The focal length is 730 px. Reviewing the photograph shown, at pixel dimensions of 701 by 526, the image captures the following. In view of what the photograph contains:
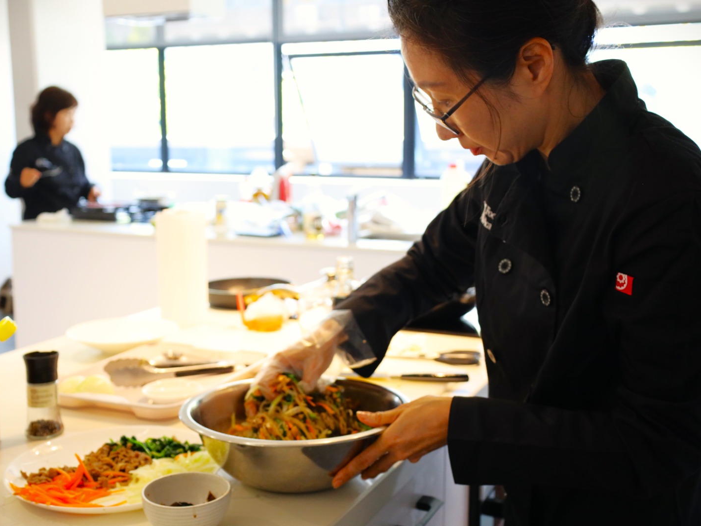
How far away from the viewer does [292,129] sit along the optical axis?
7772 mm

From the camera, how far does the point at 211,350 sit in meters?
1.66

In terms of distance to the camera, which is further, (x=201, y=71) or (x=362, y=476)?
(x=201, y=71)

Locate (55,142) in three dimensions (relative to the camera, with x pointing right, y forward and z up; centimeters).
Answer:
(-193, 476, 79)

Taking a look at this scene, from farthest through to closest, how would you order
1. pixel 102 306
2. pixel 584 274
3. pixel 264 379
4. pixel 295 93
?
pixel 295 93 > pixel 102 306 > pixel 264 379 > pixel 584 274

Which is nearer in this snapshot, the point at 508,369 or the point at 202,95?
the point at 508,369

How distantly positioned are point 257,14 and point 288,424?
7.09m

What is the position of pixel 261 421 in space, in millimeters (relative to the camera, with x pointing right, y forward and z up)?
(-134, 1106, -240)

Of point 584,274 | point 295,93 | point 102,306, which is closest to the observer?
point 584,274

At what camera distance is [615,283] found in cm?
91

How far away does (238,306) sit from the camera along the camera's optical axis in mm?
2227

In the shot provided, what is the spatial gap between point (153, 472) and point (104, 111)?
212 inches

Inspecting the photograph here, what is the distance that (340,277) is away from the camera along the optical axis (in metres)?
2.12

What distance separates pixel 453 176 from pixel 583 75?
239 cm

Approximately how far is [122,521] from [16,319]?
3880mm

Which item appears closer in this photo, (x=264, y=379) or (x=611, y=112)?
(x=611, y=112)

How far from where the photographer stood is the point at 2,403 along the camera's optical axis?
1.39 meters

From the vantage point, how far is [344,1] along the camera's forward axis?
7.11 metres

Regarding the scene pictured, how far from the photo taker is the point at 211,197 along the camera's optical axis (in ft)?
25.8

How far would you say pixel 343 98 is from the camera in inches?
299

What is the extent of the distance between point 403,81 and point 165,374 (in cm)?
616

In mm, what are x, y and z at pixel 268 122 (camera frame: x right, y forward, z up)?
(-889, 7938, 1529)

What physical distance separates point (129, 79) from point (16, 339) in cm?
457
